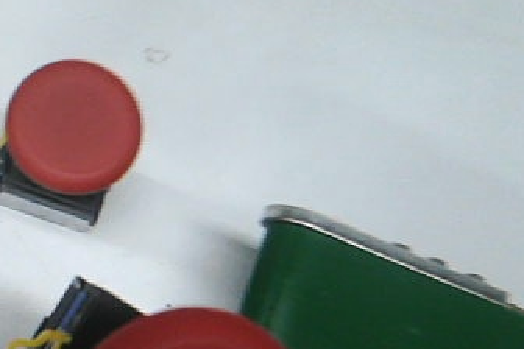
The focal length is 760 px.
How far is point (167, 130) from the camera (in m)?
0.299
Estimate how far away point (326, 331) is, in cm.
22.8
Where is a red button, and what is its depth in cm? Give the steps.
Location: (74, 122)
Opposite edges: (7, 127), (141, 127)
Apparent size = 141 - 7 = 134 px
Actual size ≈ 3.7 cm
Distance = focal length · actual size / apparent size = 760 · 3.7 / 134 = 21.0 cm
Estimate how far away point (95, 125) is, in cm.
21.4
